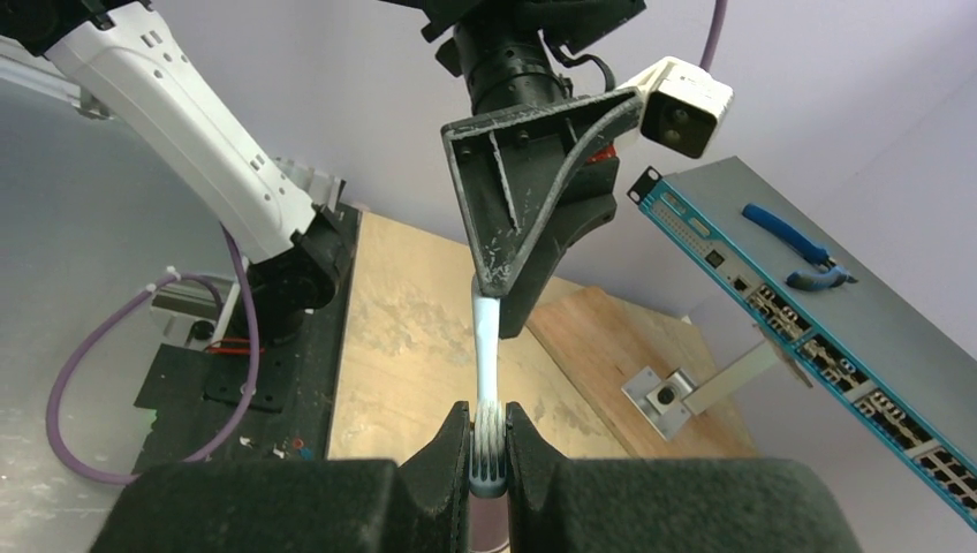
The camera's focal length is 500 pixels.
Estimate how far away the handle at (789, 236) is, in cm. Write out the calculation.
Actual span ≈ 11.2 cm
Edge pixels: (745, 206), (826, 262)
Apparent span = √((826 - 745)² + (262 - 206)²) = 98 px
Depth = focal length × actual span / apparent span = 500 × 11.2 / 98 = 57.1 cm
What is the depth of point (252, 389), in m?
0.46
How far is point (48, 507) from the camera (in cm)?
34.4
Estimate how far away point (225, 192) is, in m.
0.39
